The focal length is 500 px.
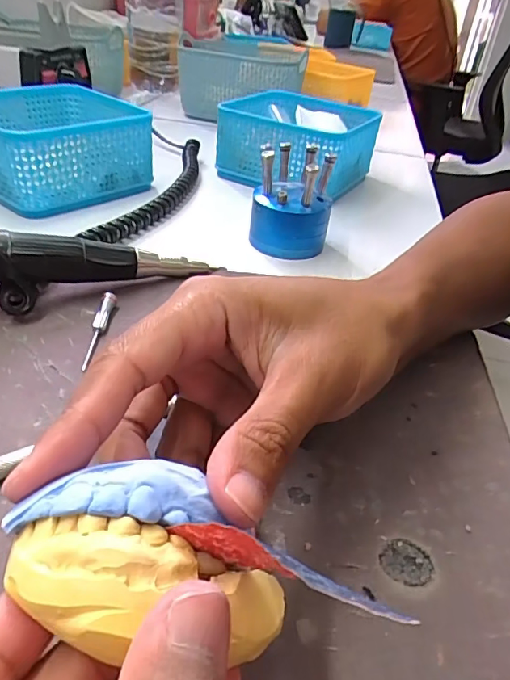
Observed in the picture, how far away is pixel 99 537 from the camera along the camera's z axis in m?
0.109

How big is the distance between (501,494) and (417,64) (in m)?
2.052

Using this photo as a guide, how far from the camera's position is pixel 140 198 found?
1.433 feet

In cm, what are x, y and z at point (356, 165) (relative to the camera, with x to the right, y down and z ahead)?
(9.7, -16.9, 48.0)

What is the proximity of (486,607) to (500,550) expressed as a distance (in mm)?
26

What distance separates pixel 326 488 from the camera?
0.662 feet

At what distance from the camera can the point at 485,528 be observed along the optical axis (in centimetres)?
19.4

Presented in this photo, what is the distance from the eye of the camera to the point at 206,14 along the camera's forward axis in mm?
1028

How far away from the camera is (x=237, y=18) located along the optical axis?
1.341 metres

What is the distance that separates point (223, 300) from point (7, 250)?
0.153 m

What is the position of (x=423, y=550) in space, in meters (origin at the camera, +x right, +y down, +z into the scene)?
(0.062, 0.078, 0.184)

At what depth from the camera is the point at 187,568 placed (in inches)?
4.43

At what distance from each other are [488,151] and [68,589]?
2441 millimetres

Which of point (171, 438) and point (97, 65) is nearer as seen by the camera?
point (171, 438)

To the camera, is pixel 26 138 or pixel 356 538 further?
pixel 26 138

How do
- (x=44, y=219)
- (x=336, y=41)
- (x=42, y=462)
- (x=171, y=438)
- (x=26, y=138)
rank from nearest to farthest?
(x=42, y=462), (x=171, y=438), (x=26, y=138), (x=44, y=219), (x=336, y=41)

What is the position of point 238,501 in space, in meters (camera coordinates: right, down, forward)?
(-0.004, 0.041, 0.127)

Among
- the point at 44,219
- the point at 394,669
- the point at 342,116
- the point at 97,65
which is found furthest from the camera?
the point at 97,65

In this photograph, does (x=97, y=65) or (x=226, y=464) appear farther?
(x=97, y=65)

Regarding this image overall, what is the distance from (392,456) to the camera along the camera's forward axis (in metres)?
0.219

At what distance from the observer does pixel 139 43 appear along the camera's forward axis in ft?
2.504

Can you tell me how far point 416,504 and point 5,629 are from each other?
151 millimetres

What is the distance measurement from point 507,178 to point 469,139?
0.484 meters
